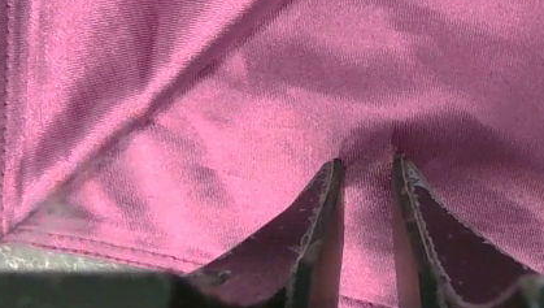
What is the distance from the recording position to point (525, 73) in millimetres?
130

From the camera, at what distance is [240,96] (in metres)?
0.16

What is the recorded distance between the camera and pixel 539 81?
130 millimetres

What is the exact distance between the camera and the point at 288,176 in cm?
16.3

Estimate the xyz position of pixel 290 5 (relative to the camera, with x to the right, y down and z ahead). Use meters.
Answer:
(0.005, -0.039, 0.147)

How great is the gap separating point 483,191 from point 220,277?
0.295ft

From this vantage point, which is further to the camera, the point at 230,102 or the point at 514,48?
the point at 230,102

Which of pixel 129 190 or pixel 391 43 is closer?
pixel 391 43

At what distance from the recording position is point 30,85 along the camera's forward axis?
0.18m

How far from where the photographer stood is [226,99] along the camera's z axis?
6.39 inches

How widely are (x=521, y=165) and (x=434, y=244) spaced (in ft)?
0.21

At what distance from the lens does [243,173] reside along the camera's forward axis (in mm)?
167

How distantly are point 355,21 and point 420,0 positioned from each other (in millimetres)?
18

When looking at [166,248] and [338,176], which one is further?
[166,248]

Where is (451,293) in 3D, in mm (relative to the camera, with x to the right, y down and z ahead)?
(21, 16, 63)

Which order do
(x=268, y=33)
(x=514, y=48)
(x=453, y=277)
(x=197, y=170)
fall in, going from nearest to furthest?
(x=453, y=277) → (x=514, y=48) → (x=268, y=33) → (x=197, y=170)

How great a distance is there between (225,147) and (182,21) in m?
0.04

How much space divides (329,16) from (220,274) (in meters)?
0.09

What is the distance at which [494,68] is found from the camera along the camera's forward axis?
5.23 inches

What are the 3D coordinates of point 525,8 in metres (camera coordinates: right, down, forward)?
(0.061, -0.035, 0.126)

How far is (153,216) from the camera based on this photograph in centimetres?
18.2

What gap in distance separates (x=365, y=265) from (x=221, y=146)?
0.05 metres

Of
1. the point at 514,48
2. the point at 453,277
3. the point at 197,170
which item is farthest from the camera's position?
the point at 197,170
